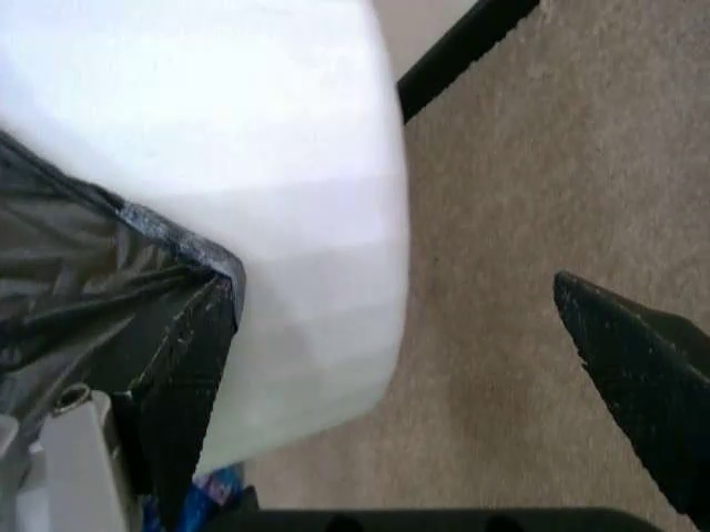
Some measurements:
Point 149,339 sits 7.6cm from the camera.
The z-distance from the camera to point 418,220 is 49.4cm.
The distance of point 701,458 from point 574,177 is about 33.7cm.
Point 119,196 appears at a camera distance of 9.9cm.
